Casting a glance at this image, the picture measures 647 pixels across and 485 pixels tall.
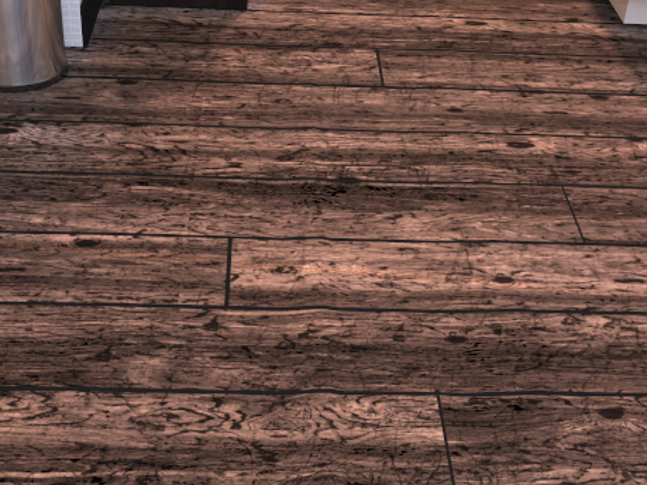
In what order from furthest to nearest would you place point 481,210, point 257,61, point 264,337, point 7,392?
point 257,61 > point 481,210 > point 264,337 > point 7,392

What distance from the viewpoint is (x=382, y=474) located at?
1.62m

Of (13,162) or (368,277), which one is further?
(13,162)

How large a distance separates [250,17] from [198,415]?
1.46 m

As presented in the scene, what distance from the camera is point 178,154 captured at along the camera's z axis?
7.68 feet

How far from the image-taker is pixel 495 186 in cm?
229

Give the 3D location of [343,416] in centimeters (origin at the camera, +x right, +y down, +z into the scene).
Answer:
(3, 24, 172)

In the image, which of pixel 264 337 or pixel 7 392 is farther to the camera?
pixel 264 337

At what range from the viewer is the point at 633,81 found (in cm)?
274

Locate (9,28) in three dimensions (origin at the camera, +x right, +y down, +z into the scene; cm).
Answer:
(-61, -41, 246)

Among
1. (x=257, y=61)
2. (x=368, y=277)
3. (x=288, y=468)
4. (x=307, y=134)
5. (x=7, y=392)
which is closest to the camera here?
(x=288, y=468)

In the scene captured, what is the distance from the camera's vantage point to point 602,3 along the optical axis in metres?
3.15

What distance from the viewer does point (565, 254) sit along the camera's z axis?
2099mm

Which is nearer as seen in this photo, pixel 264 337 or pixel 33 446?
pixel 33 446

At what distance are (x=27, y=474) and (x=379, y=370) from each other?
515 mm

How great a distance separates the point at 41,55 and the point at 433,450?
129 centimetres

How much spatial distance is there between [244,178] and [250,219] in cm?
14

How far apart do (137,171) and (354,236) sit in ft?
1.43

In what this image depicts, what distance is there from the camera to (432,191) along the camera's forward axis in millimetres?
2266

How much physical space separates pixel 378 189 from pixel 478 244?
242mm

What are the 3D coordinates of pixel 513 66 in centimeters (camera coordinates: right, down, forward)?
(42, -39, 277)

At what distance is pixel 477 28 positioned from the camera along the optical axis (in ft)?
9.70

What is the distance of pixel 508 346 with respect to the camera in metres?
1.87
